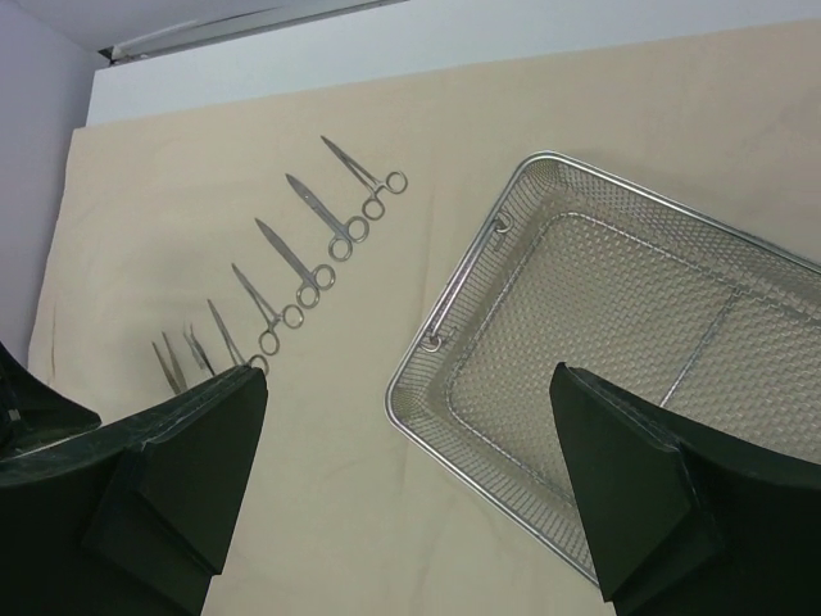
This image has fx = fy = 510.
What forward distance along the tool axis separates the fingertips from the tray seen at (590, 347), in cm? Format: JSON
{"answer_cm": 16.2}
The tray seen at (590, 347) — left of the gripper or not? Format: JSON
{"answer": false}
